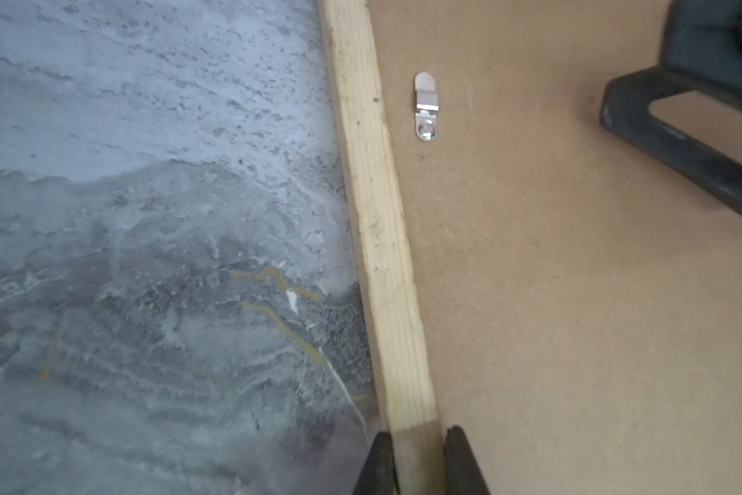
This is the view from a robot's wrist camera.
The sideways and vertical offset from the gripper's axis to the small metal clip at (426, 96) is 0.004 m to the right and 0.082 m up.
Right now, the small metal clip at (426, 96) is 0.105 m from the gripper tips.
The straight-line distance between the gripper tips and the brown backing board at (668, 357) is 0.101 m.
